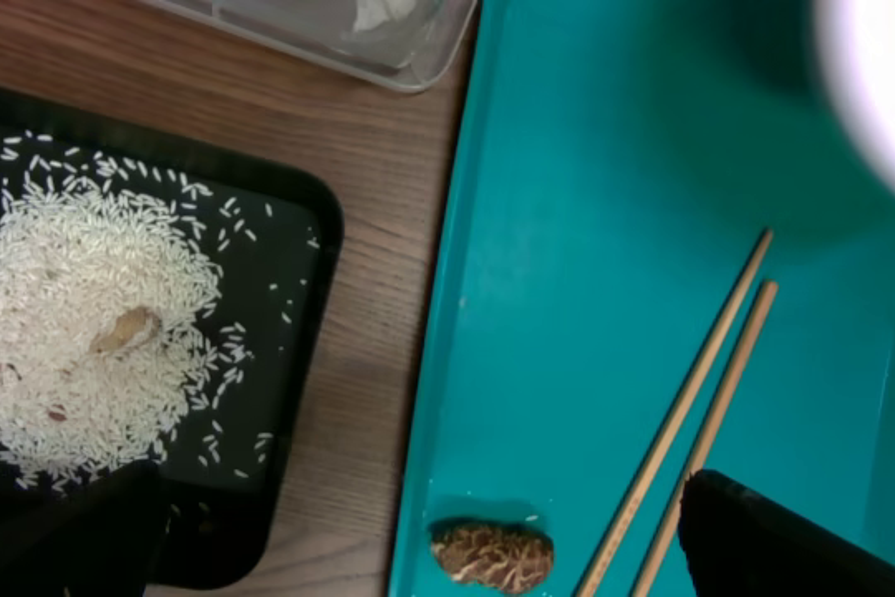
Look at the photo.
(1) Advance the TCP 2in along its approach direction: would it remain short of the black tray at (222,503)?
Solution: yes
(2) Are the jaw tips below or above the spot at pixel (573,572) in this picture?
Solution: above
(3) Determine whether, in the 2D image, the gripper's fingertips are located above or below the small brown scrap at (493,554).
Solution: above
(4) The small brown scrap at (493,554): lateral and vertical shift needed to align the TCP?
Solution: 1.3in to the right, 6.1in down
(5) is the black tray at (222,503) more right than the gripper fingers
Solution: no
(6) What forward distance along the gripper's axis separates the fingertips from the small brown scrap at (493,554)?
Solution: 4.3in
